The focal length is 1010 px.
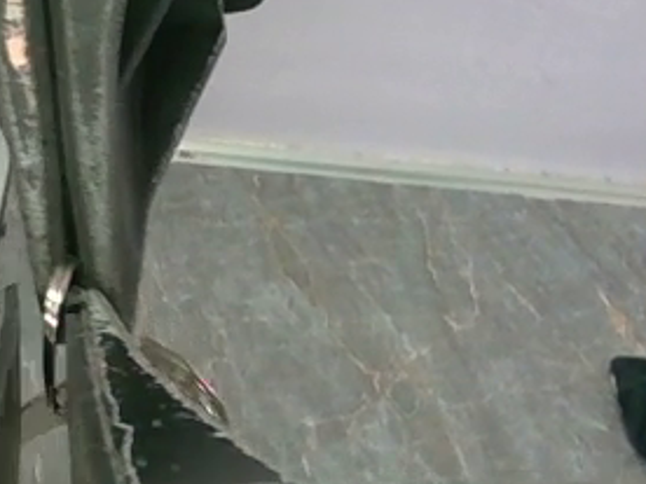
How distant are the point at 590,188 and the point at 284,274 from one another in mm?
255

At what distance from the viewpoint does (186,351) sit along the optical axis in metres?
0.563

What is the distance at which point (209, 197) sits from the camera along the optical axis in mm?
658

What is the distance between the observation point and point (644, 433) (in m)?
0.585

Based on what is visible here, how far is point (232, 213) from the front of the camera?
2.133 feet

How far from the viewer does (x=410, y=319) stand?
2.036 feet

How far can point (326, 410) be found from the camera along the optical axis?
55.7cm

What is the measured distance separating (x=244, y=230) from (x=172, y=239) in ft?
0.158

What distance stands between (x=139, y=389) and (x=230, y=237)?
1.757 feet

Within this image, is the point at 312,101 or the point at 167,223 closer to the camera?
the point at 167,223

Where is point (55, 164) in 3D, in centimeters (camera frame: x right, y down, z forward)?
(-3.9, -1.1, 14.6)

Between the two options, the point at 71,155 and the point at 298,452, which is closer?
the point at 71,155

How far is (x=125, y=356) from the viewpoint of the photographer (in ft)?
0.371

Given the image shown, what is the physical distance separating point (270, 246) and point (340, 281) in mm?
47

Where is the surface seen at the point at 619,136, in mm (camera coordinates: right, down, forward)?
(205, -78, 805)

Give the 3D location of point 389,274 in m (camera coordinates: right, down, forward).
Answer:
(0.036, 0.019, 0.642)

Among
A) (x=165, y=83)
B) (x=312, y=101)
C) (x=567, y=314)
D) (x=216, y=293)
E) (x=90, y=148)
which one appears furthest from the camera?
(x=312, y=101)

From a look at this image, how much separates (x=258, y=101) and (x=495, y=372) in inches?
10.49

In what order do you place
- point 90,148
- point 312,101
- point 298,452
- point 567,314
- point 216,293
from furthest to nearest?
point 312,101
point 567,314
point 216,293
point 298,452
point 90,148

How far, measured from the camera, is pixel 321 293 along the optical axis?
61.8 cm

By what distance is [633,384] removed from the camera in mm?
606

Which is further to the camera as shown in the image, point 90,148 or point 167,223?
point 167,223

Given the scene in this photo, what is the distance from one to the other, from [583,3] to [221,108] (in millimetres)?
250
